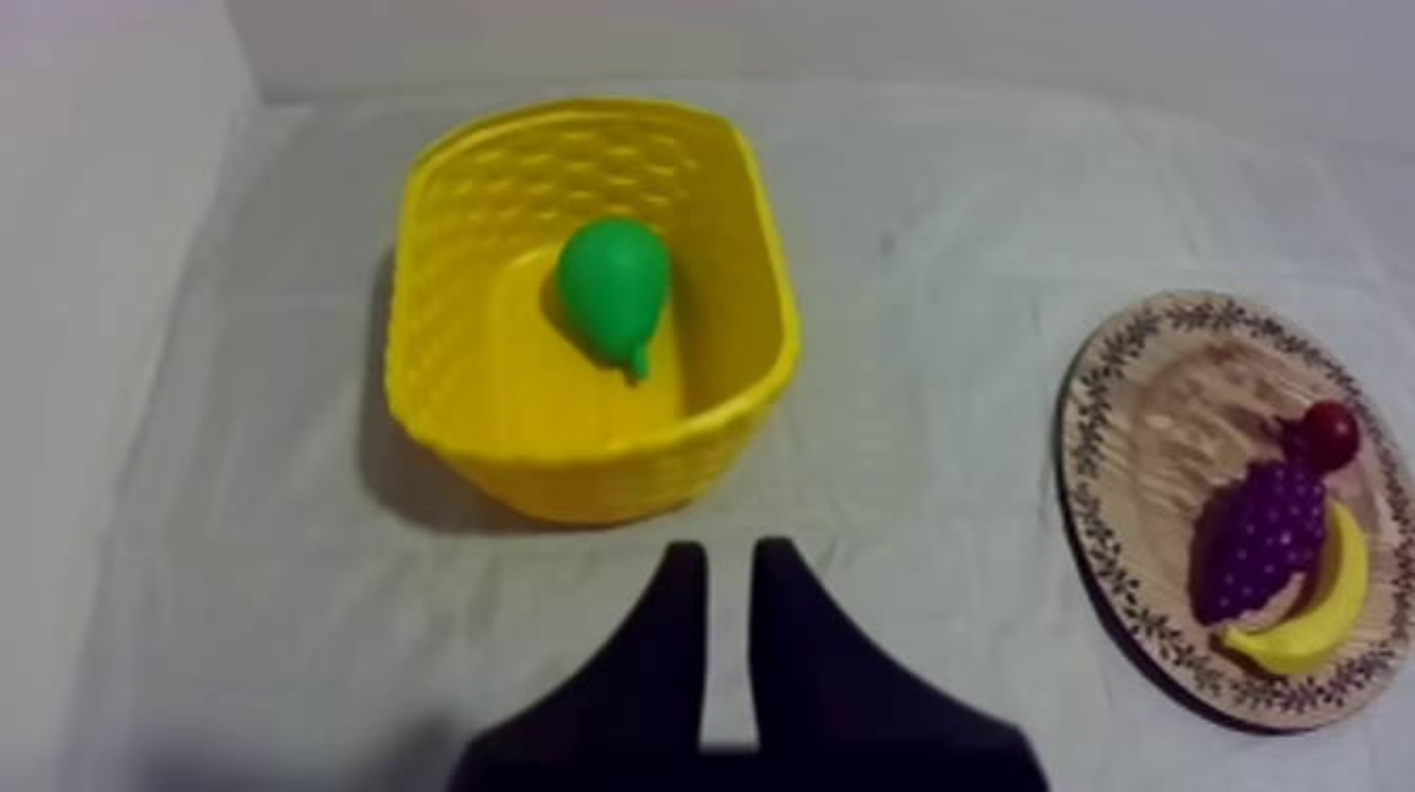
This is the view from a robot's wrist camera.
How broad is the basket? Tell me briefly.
Around 19.6 cm, I'd say.
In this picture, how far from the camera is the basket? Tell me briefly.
Somewhere near 33.5 cm.
